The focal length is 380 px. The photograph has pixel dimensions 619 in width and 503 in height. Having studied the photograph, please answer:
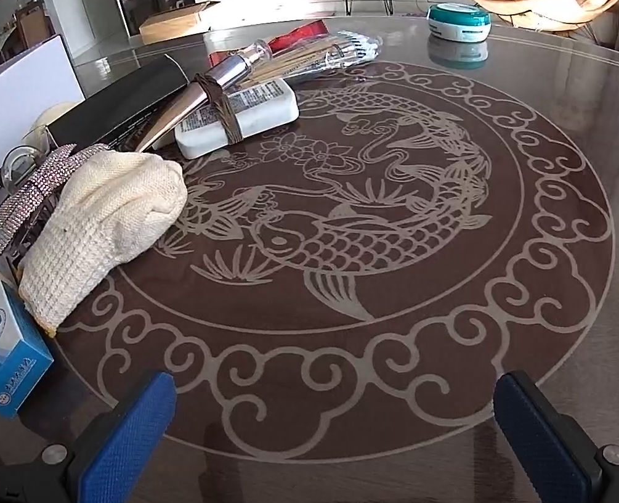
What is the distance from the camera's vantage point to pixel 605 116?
0.229 metres

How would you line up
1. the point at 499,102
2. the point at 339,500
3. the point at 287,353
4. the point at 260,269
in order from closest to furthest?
the point at 339,500 < the point at 287,353 < the point at 260,269 < the point at 499,102

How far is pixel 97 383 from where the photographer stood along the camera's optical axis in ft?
0.457

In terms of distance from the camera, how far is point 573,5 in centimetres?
108.8

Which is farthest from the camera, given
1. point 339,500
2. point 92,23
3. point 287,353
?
point 92,23

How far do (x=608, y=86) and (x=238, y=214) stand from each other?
377 millimetres

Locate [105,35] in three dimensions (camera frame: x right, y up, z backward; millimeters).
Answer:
(-2488, 2589, -3538)

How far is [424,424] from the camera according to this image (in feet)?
0.370

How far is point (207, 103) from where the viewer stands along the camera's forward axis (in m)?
0.249

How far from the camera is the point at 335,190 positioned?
0.652 ft

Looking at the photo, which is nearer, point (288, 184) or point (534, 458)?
point (534, 458)

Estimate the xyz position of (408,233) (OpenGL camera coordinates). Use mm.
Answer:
(45, 8, -170)

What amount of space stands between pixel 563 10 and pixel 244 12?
7.355ft

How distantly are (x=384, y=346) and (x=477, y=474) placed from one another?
0.191 feet

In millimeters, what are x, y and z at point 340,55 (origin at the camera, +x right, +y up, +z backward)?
(25, 170, -298)

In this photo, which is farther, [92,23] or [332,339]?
[92,23]

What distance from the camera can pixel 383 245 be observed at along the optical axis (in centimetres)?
16.8

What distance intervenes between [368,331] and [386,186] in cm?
8.6

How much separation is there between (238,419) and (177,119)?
194 millimetres

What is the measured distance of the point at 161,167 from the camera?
160 millimetres

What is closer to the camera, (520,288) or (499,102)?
(520,288)

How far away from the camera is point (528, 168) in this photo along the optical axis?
19.2cm

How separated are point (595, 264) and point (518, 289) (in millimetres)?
48
